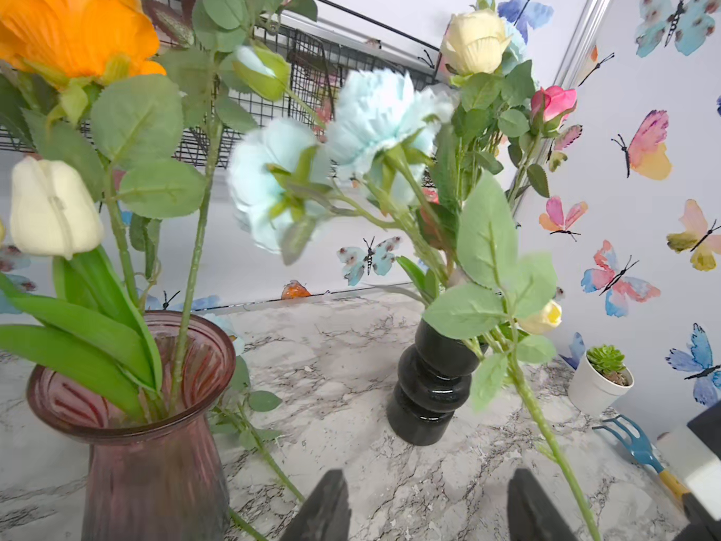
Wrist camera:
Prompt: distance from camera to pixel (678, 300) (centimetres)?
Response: Somewhere near 57.1 cm.

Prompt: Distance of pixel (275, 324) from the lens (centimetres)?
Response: 61.5 cm or so.

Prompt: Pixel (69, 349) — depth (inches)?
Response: I'd estimate 8.7 in.

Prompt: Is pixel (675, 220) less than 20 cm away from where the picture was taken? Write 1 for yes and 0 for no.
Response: 0

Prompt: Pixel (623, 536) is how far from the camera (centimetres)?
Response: It's roughly 41.3 cm from the lens.

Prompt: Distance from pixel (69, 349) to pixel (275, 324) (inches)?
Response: My estimate is 15.6 in.

